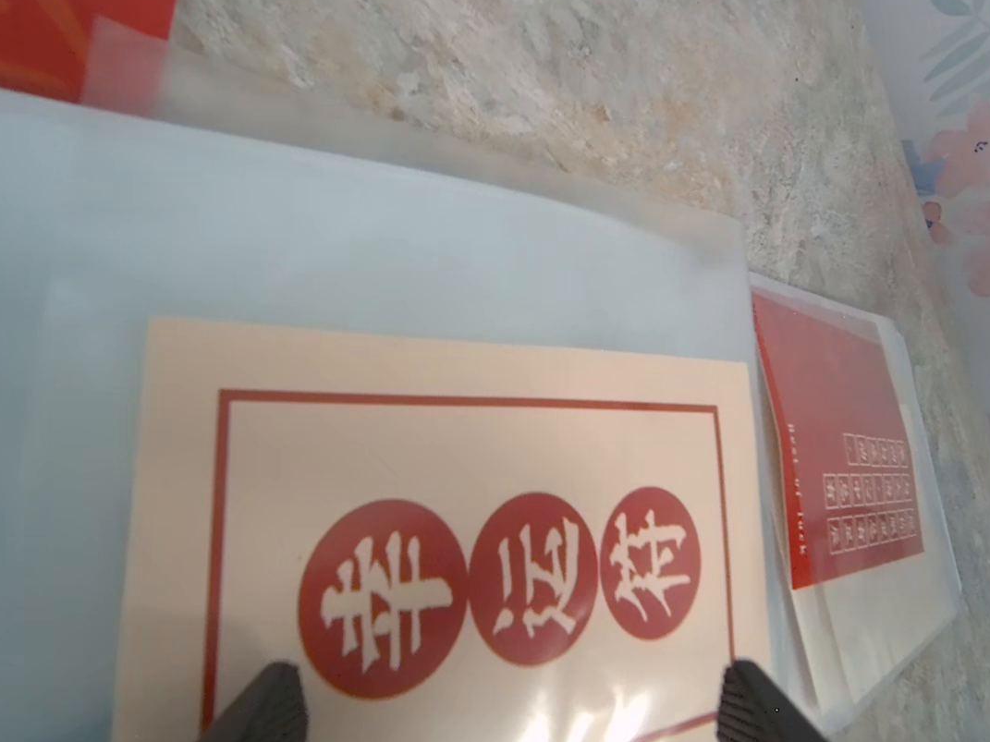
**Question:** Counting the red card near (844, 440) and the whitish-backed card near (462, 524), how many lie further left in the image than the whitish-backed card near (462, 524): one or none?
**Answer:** none

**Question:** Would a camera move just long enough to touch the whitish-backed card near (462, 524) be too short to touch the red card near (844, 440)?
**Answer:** yes

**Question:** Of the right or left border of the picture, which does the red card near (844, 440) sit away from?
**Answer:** left

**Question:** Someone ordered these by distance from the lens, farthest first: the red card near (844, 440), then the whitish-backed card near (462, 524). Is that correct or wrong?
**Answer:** correct

